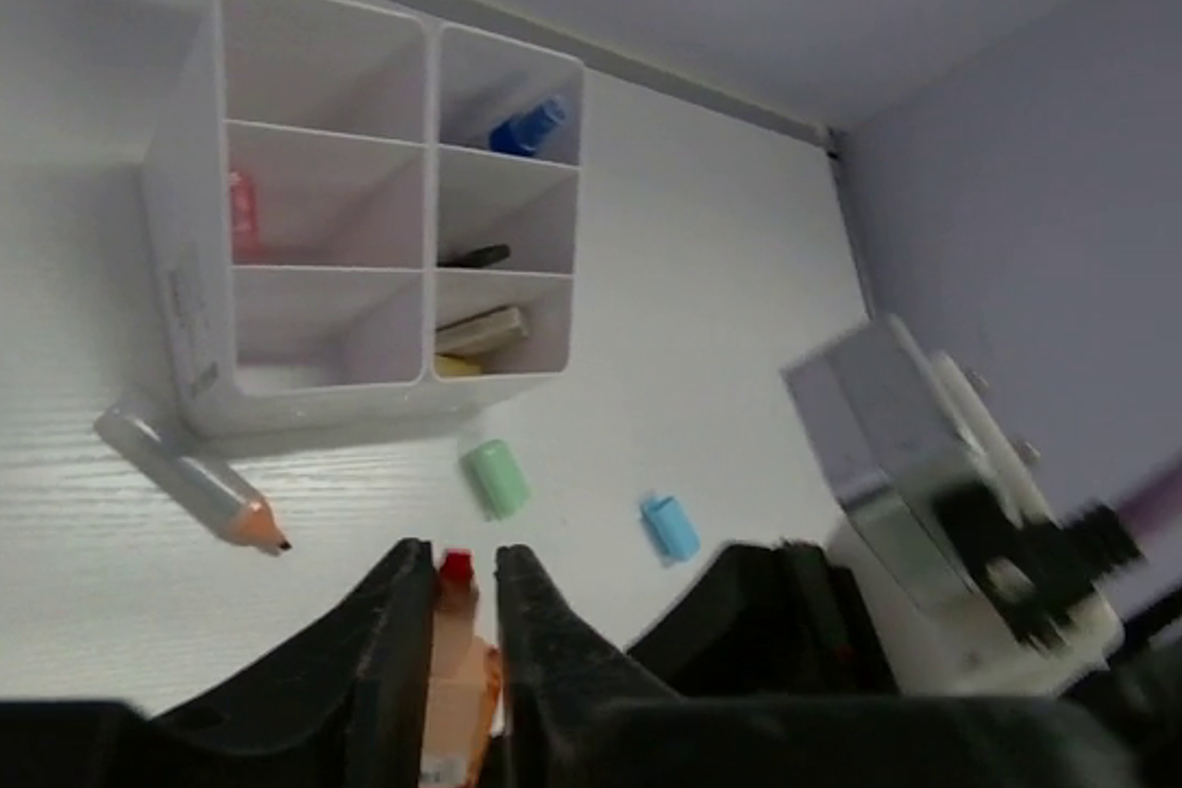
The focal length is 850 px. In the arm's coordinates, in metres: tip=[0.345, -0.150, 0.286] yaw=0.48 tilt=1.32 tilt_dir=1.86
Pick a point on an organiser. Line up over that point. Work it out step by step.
Organiser: at (353, 114)
Going straight down, the gripper lands at: (111, 693)
Error right in the picture ≈ 0.049 m
Error up in the picture ≈ 0.262 m
Picture right, in the arm's axes = (cos(yaw), sin(yaw)) = (cos(0.48), sin(0.48)) = (0.887, 0.462)
Picture up, in the arm's axes = (-sin(yaw), cos(yaw)) = (-0.462, 0.887)
Move = error right · picture right + error up · picture up = 0.049 · (0.887, 0.462) + 0.262 · (-0.462, 0.887) = (-0.078, 0.255) m
Goal = tip + move = (0.345, -0.150) + (-0.078, 0.255) = (0.267, 0.105) m
Distance to move = √((-0.078)² + 0.255²) = 0.267 m
Lined up already (within 0.02 m)? 0.267 ≥ 0.02, so no
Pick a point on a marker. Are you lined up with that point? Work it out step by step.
Marker: at (136, 429)
Going straight down, the gripper lands at: (111, 693)
Error right in the picture ≈ -0.008 m (measured in the arm's xy plane; from this camera angle, the point appears right of the landing spot)
Error up in the picture ≈ 0.114 m
Picture right, in the arm's axes = (cos(yaw), sin(yaw)) = (cos(0.48), sin(0.48)) = (0.887, 0.462)
Picture up, in the arm's axes = (-sin(yaw), cos(yaw)) = (-0.462, 0.887)
Move = error right · picture right + error up · picture up = -0.008 · (0.887, 0.462) + 0.114 · (-0.462, 0.887) = (-0.060, 0.097) m
Goal = tip + move = (0.345, -0.150) + (-0.060, 0.097) = (0.285, -0.053) m
Distance to move = √((-0.060)² + 0.097²) = 0.114 m
Lined up (within 0.02 m)? 0.114 ≥ 0.02, so no
